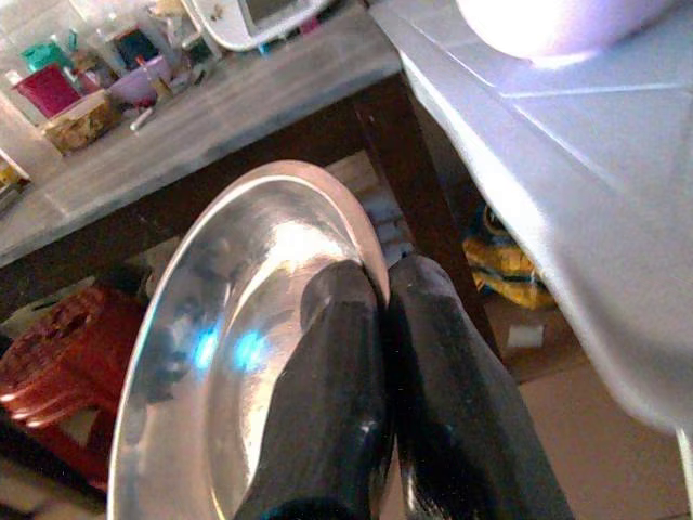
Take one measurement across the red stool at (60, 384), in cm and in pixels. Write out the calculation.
True size ≈ 33.6 cm
Opposite edges: (47, 448), (81, 291)
Size in the image = sqrt((81 - 47)^2 + (448 - 291)^2) = 161 px
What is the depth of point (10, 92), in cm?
86.5
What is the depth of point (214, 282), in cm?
19.2
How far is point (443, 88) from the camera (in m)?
0.307
